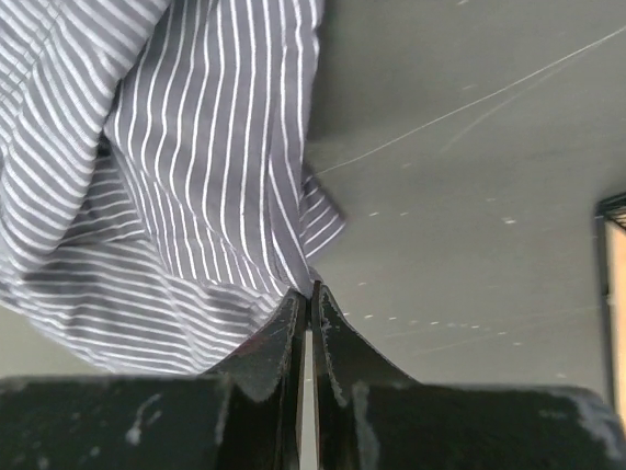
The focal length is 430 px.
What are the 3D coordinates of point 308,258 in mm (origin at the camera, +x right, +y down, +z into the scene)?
(-2, 13, 242)

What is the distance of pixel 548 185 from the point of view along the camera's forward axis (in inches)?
8.97

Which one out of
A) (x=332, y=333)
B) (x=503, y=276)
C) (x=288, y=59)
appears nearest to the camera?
(x=332, y=333)

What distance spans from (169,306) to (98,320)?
0.04 metres

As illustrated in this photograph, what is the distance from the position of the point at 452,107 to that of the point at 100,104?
157 millimetres

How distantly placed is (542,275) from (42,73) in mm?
280

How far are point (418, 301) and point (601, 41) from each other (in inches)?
6.47

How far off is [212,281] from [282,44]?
5.04 inches

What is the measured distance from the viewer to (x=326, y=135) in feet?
0.69

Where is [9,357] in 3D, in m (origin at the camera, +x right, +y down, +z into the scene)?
(-0.200, 0.081, 0.284)

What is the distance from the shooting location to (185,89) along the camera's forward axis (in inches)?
7.34

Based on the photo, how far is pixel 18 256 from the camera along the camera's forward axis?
216 millimetres

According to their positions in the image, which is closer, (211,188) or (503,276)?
(211,188)

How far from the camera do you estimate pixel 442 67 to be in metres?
0.20

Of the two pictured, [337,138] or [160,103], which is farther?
[337,138]

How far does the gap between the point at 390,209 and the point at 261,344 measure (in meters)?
0.16

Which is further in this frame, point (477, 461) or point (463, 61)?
point (463, 61)

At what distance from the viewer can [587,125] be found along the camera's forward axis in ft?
0.69

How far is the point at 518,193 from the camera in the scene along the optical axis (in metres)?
0.23

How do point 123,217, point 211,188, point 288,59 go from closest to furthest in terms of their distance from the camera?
point 288,59, point 211,188, point 123,217

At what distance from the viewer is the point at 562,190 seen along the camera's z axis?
0.753 ft

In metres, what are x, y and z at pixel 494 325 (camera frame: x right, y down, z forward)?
(0.119, 0.060, 0.279)

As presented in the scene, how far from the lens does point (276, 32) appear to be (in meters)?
0.18
